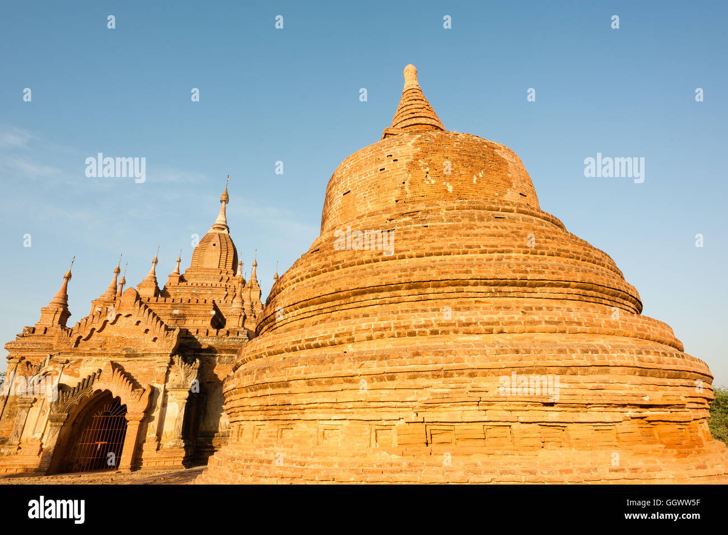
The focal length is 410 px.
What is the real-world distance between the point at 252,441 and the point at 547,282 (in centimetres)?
567

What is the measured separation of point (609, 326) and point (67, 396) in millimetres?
18770

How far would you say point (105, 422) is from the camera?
56.5ft

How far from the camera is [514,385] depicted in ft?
17.7

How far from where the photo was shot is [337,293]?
7.62 meters

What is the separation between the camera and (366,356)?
599 cm

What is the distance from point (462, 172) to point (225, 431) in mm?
14679

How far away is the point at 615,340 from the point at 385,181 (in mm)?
5949

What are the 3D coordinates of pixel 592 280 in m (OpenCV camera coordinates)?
(4.02, 0.24, 7.30)

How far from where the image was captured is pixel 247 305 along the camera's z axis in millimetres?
31000

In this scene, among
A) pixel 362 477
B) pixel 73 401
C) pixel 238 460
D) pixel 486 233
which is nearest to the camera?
pixel 362 477

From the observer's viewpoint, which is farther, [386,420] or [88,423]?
[88,423]

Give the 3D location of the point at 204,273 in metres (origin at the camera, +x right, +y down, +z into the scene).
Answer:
(-12.88, 0.50, 33.53)

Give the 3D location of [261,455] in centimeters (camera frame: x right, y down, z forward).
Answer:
(-160, 291, 644)

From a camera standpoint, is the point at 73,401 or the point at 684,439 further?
the point at 73,401

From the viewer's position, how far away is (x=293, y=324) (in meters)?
8.05

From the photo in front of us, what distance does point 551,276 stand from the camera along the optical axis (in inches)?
276

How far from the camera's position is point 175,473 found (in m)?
14.4

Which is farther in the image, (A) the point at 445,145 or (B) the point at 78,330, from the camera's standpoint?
(B) the point at 78,330

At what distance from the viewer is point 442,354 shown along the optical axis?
5613 mm

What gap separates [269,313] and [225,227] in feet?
107

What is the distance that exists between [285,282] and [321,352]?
279cm

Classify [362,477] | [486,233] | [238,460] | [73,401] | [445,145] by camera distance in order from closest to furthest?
[362,477], [238,460], [486,233], [445,145], [73,401]
